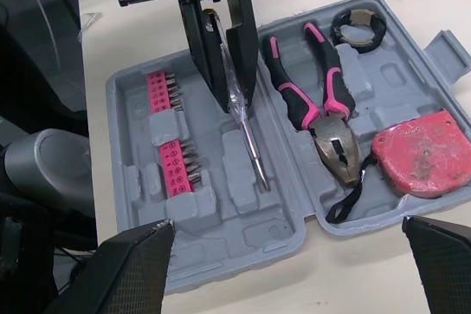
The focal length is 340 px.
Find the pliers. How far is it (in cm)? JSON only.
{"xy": [332, 134], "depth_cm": 23.9}
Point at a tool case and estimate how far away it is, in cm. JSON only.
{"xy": [235, 228], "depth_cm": 22.7}
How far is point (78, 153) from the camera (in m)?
0.396
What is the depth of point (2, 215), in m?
0.292
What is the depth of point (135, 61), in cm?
32.3
